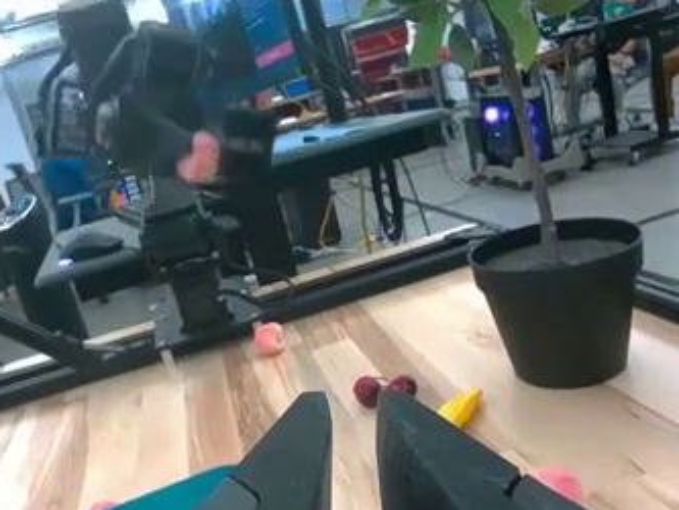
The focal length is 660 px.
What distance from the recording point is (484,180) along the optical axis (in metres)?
4.950

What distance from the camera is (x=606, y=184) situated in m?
4.316

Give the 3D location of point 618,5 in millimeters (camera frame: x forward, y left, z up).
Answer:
(4665, -1851, 1659)

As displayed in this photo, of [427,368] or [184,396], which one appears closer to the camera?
[427,368]

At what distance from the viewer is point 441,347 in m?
0.600

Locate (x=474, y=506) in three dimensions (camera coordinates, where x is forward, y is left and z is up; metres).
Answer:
(0.066, -0.014, -0.026)

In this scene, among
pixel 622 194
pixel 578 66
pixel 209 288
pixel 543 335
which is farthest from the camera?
pixel 578 66

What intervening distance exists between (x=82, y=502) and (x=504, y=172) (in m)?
4.561

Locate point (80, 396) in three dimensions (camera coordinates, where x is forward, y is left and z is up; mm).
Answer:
(686, 280, -153)

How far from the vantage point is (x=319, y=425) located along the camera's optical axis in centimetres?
8.9

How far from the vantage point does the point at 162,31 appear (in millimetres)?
529

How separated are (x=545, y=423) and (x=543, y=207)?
0.507ft

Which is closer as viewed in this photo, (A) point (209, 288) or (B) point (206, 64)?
(B) point (206, 64)

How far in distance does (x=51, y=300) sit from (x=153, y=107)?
63.9 centimetres

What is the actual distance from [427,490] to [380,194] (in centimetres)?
156.2

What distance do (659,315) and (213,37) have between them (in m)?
0.985

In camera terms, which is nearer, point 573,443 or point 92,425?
point 573,443

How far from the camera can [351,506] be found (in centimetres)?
40.6

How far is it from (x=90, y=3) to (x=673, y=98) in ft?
15.847

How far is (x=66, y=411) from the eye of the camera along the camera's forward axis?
2.143 feet

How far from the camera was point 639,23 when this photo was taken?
4.390 m

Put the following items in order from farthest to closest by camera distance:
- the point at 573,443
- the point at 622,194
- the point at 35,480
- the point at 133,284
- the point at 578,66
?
the point at 578,66 > the point at 622,194 > the point at 133,284 > the point at 35,480 > the point at 573,443

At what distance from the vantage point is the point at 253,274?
3.279 ft
